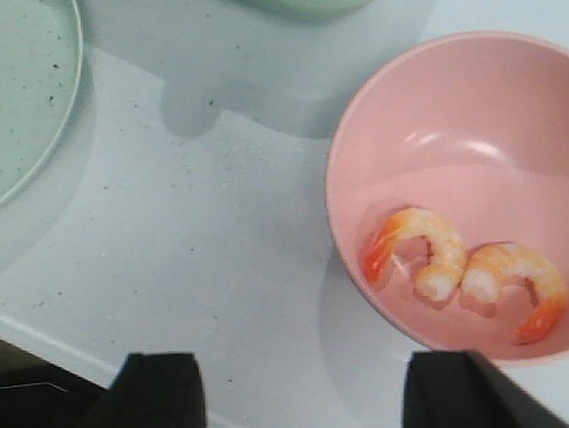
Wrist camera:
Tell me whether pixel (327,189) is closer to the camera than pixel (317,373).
Yes.
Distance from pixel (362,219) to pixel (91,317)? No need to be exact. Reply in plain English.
Around 131 mm, point to point.
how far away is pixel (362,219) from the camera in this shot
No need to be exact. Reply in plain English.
About 277 mm.
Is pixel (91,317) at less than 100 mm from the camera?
No.
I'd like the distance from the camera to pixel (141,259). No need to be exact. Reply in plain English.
Maybe 286 mm.
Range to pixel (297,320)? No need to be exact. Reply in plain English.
Roughly 279 mm from the viewpoint.
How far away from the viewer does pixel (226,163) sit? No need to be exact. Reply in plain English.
Maybe 299 mm.
